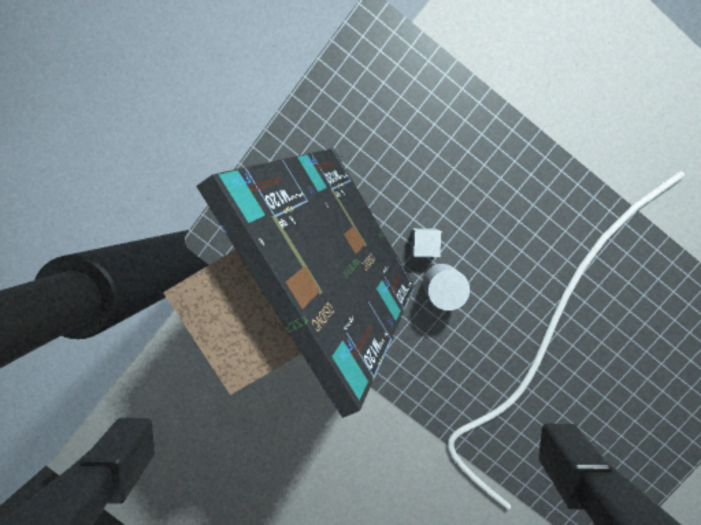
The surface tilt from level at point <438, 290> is 0 degrees.
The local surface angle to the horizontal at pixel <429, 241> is 0 degrees.
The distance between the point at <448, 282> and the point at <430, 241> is 1.8 in.
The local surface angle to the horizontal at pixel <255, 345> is 0 degrees.
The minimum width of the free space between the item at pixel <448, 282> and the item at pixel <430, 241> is 0.4 in.
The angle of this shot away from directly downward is 8 degrees.
